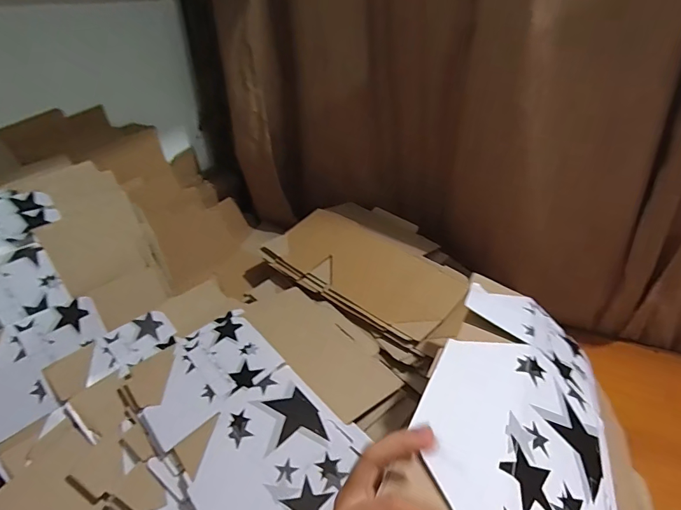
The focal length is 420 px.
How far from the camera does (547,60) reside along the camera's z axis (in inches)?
23.88

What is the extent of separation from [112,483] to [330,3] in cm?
85.0

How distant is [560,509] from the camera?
326 millimetres

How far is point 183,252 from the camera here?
87.6 cm

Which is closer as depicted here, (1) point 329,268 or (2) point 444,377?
(2) point 444,377

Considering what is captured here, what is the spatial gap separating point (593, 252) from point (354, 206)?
52.4 cm

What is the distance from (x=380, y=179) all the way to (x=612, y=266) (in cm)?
49.8

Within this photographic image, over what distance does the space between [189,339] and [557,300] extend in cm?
71.0

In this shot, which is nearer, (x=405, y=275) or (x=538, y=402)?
(x=538, y=402)

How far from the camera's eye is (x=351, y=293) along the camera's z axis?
0.795m

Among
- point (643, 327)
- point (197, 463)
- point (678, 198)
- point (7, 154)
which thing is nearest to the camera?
point (197, 463)

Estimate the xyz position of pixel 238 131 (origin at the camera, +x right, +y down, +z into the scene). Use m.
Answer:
(-0.217, -0.265, 0.898)

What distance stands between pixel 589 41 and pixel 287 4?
1.696 ft

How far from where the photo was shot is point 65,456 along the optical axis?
22.77 inches

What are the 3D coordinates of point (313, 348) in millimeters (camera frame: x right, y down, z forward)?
(-45, 156, 703)

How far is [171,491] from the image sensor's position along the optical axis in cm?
54.5

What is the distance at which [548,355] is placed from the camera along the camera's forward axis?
493 mm

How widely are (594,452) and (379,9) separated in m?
0.763

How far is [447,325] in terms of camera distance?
2.375 feet

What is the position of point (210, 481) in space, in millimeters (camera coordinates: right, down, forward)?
(-163, 286, 529)

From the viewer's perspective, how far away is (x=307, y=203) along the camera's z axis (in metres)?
1.048

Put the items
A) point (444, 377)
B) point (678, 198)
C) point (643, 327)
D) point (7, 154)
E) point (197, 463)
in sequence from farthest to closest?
1. point (643, 327)
2. point (7, 154)
3. point (678, 198)
4. point (197, 463)
5. point (444, 377)

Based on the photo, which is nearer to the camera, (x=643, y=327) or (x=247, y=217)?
(x=643, y=327)
